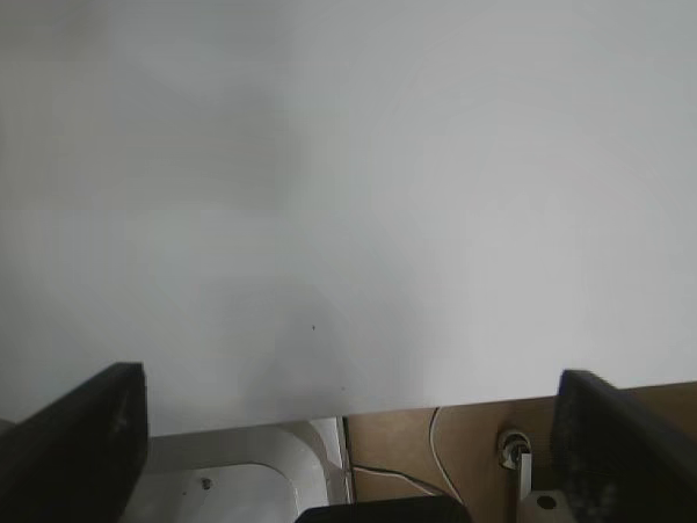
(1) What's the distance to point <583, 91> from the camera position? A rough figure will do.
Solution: 31 cm
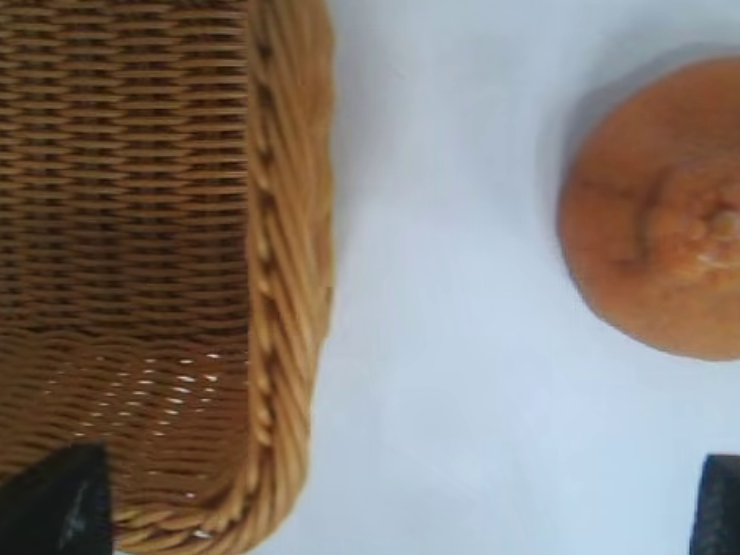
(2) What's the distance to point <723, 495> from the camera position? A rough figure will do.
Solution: 11 cm
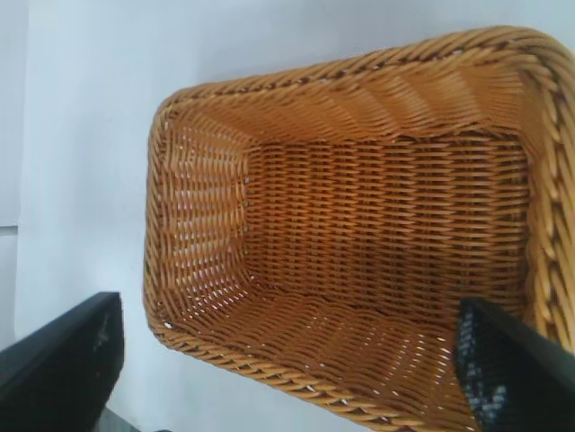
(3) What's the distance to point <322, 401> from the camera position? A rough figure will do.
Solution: 25 cm
